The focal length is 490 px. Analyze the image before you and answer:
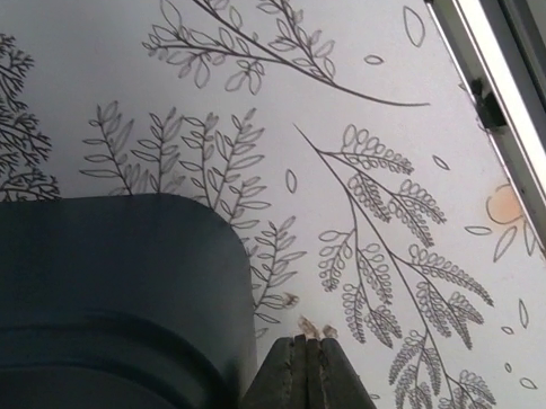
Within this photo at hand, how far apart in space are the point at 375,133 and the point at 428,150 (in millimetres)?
14

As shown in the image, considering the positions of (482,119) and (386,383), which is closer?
(482,119)

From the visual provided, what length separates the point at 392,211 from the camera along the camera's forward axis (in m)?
0.12

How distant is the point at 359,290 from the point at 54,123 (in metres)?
0.08

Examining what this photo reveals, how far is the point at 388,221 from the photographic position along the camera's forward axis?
12.0 cm

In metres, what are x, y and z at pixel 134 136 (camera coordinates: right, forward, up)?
(-0.031, 0.112, 0.016)

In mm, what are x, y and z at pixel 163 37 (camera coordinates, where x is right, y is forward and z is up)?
(-24, 105, 36)

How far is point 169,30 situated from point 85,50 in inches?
0.74

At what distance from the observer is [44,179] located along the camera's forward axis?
0.12 metres

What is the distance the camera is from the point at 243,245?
12.1 centimetres

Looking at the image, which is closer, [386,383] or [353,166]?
[353,166]

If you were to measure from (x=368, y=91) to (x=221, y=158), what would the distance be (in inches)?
1.46

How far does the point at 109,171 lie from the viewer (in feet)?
0.38

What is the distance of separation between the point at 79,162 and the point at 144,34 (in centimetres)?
3.3

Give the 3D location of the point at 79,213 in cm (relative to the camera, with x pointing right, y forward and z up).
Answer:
(-4.3, 11.0, -0.2)

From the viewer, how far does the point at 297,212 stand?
0.391 feet

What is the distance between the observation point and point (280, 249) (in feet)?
0.40

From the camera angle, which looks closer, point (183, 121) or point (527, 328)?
point (183, 121)

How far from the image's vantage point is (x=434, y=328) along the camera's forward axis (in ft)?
0.43

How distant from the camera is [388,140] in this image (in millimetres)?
113

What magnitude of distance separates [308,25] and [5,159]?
7.5 cm
